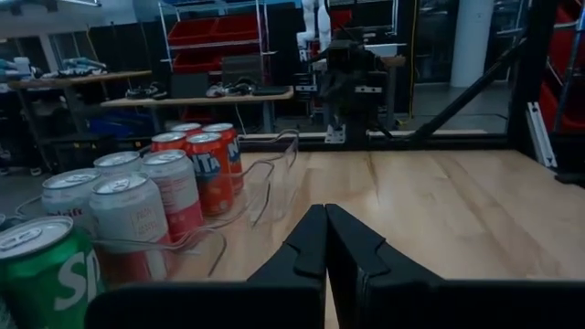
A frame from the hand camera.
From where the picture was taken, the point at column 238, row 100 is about 270.8 centimetres away.
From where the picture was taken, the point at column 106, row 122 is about 289.7 centimetres away.
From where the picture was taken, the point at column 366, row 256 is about 6.7 centimetres away.
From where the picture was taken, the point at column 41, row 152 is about 276.1 centimetres away.
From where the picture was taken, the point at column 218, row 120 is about 315.4 centimetres away.
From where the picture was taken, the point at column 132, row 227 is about 30.3 centimetres away.
